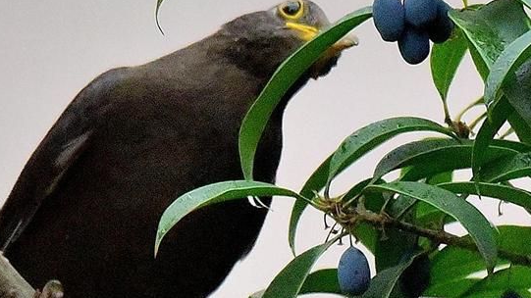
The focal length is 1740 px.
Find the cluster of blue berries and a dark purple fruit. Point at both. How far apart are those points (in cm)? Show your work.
Cluster of blue berries: at (412, 21), depth ~ 59.0 cm
Dark purple fruit: at (389, 15), depth ~ 59.0 cm
Difference in the image plane ~ 0.8 cm
Depth difference = 59.0 - 59.0 = 0.0 cm
Total distance = sqrt(difference in the image plane**2 + depth difference**2) = sqrt(0.8**2 + 0.0**2) = 0.8 cm
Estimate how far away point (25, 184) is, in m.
0.89
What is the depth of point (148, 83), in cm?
89.6
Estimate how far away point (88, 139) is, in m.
0.88
